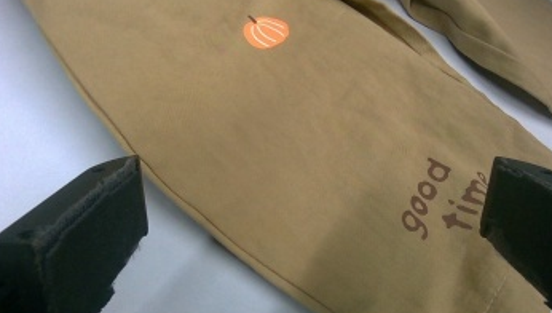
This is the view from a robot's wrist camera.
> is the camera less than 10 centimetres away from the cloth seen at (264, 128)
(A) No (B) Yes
A
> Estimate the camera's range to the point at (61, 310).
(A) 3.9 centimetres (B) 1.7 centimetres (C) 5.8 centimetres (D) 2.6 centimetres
C
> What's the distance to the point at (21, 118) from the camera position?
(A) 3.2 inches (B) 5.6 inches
B
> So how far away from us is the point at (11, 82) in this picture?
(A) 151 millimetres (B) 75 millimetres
A
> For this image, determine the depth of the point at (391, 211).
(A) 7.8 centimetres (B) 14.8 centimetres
B
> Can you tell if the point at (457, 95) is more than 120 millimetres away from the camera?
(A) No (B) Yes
B
